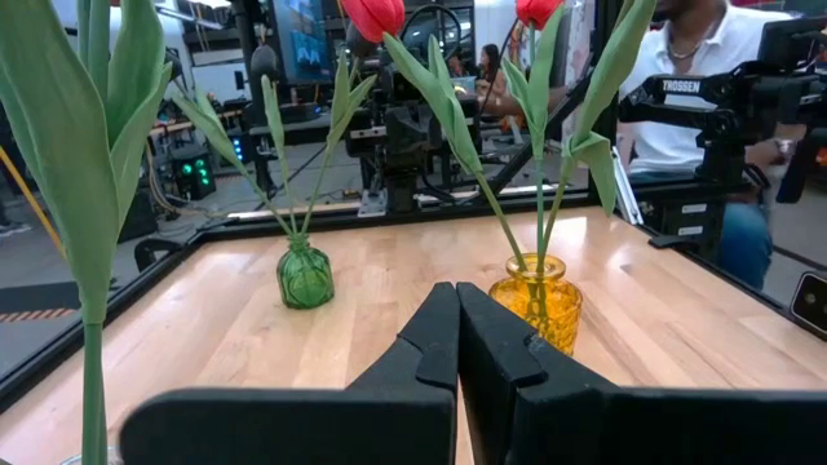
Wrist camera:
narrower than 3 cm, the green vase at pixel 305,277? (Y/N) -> N
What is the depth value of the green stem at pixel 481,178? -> 0.312 m
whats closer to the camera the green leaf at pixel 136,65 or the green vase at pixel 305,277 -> the green leaf
